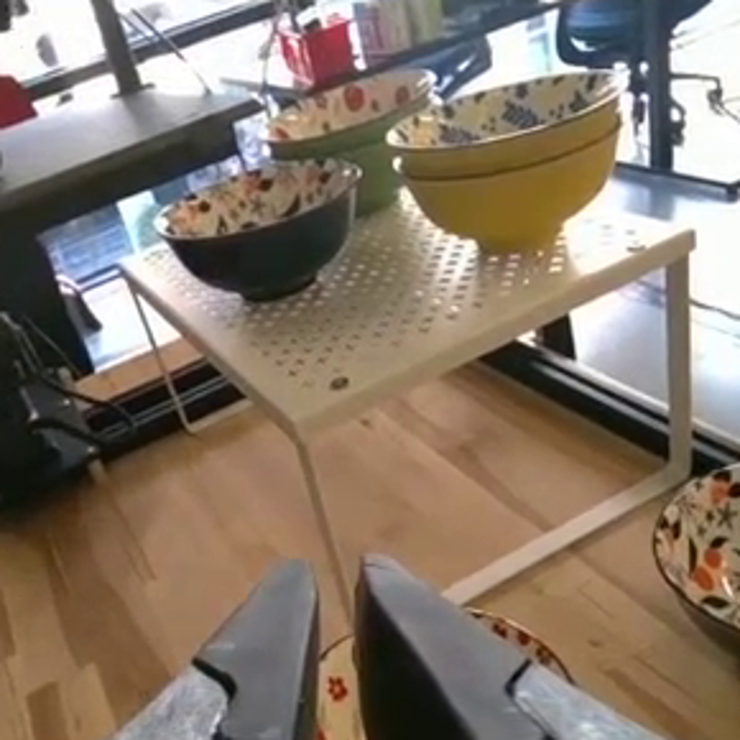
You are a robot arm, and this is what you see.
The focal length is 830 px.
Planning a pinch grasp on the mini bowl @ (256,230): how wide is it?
Roughly 99mm.
